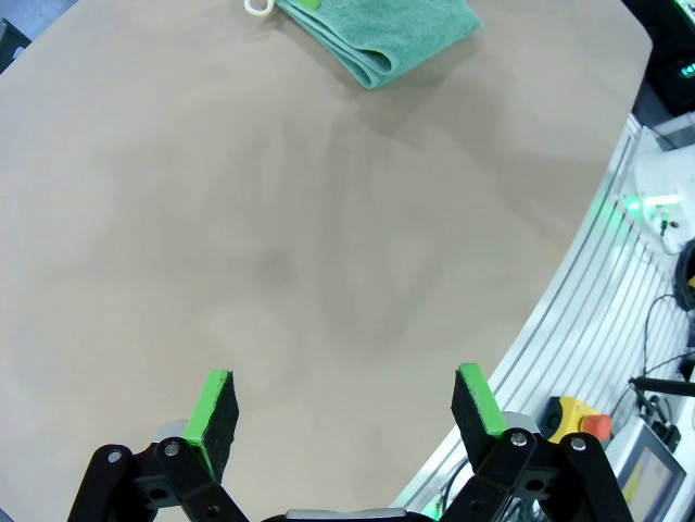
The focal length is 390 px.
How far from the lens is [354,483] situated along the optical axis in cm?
31.7

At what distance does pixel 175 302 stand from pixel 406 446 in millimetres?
236

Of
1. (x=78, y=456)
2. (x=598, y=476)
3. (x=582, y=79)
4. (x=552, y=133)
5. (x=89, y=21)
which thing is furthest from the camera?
(x=582, y=79)

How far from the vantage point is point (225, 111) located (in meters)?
0.316

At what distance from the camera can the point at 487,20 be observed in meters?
0.397

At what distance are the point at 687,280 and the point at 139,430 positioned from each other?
0.983 m

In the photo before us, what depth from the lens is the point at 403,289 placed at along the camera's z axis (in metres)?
0.342

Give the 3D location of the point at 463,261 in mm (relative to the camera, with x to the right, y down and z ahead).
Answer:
(109, -6, 358)

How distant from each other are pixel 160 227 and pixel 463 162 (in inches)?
11.20

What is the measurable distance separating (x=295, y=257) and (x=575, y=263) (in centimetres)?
47.0

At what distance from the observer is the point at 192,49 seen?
1.025 feet

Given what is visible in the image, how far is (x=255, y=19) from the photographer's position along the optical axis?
329 millimetres

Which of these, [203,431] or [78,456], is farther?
[78,456]

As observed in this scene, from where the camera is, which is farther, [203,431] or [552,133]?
[552,133]

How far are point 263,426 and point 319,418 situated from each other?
0.048m

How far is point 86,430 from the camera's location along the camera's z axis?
0.266 meters

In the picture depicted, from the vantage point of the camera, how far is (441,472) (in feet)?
1.572

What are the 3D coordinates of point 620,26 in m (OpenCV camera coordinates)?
(0.492, -0.432, 0.485)

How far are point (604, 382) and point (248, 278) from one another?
2.015 feet

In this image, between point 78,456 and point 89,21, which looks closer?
point 78,456

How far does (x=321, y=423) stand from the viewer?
31.5 cm

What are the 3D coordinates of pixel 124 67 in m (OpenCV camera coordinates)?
(-0.208, -0.187, 0.296)

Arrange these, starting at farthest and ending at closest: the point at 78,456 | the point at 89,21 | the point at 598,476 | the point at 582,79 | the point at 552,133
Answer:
1. the point at 582,79
2. the point at 552,133
3. the point at 89,21
4. the point at 78,456
5. the point at 598,476
